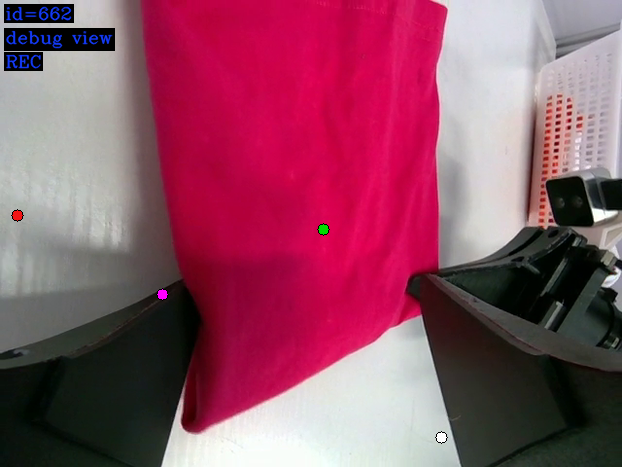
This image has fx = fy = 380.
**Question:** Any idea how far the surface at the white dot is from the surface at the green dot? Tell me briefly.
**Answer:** Around 0.286 meters.

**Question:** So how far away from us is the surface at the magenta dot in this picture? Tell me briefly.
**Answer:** Estimated at 0.119 meters.

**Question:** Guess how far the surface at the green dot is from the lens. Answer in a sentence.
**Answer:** Its depth is about 0.185 meters.

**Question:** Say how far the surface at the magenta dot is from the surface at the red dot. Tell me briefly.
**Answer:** Close to 0.045 meters.

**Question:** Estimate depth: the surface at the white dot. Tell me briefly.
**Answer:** Approximately 0.360 meters.

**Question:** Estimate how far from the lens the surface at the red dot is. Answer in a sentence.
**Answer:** It's 0.107 meters away.

